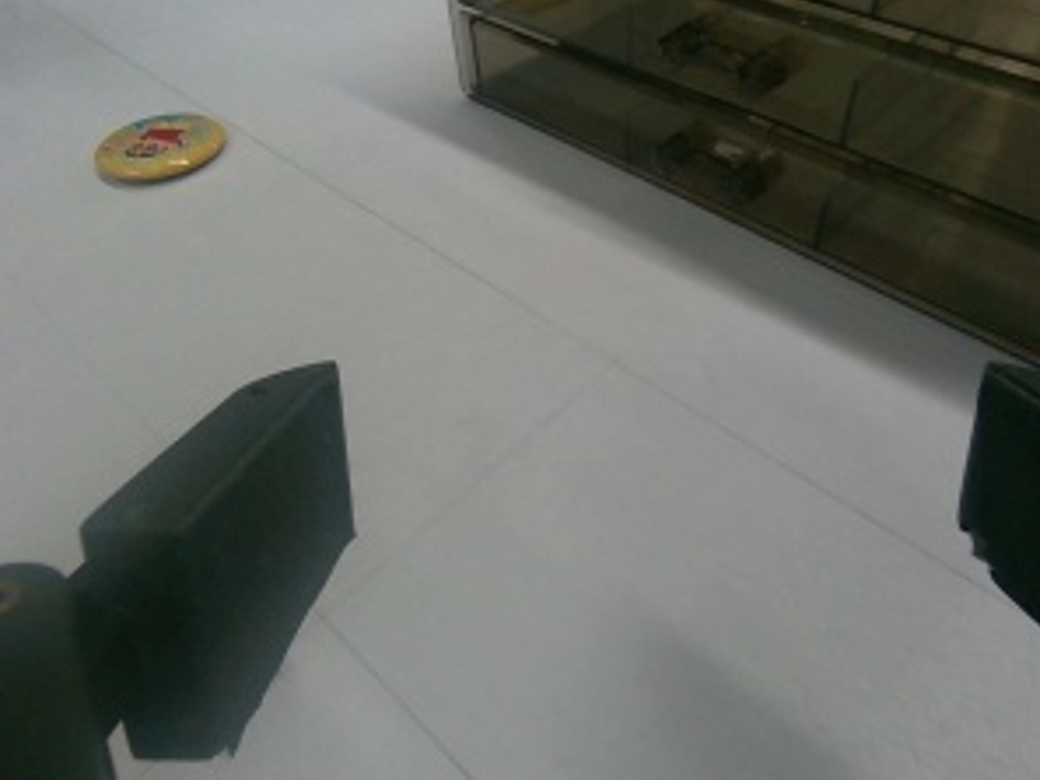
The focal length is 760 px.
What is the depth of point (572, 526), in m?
0.17
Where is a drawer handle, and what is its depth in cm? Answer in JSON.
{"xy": [740, 166], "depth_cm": 22.3}
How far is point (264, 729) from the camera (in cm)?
14.0
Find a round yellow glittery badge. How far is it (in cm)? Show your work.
Pixel: (159, 148)
Endpoints: (99, 148), (222, 148)
Size in the image = 222 - 99 = 123 px
Real size ~ 4.4 cm
Distance = focal length * real size / size in the image = 760 * 4.4 / 123 = 27.2 cm
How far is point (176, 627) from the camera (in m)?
0.06
